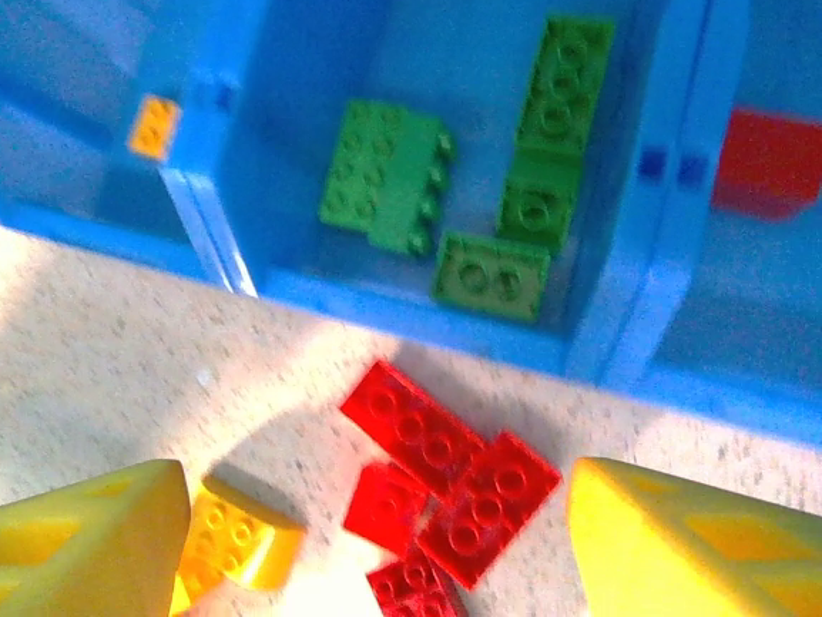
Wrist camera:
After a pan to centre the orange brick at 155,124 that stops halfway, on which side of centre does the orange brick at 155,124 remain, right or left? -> left
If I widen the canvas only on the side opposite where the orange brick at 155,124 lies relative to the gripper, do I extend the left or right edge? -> right
